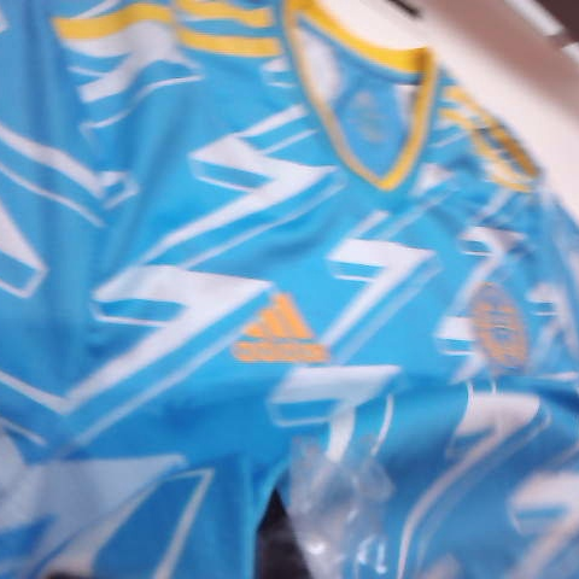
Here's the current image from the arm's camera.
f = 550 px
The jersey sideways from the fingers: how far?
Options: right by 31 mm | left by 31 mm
left by 31 mm

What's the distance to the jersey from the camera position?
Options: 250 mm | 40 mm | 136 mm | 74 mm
250 mm

